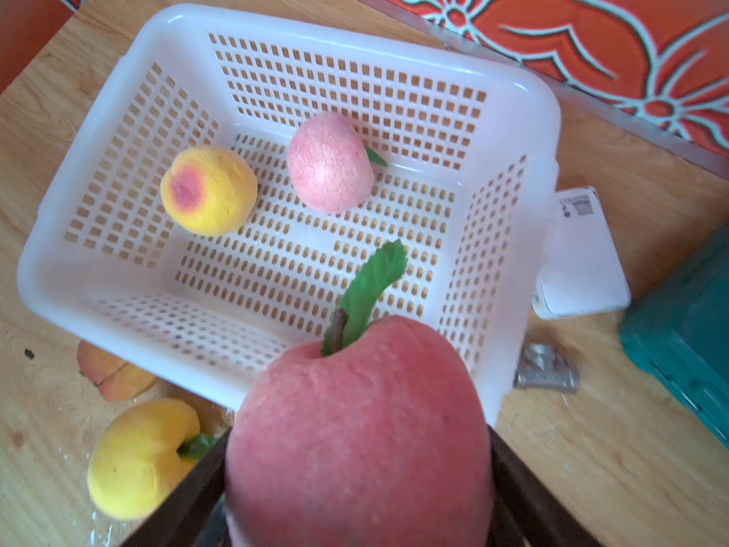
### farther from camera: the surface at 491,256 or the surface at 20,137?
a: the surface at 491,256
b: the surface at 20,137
b: the surface at 20,137

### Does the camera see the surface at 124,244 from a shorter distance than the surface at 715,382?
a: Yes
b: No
b: No

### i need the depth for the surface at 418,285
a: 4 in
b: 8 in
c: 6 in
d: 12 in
d: 12 in

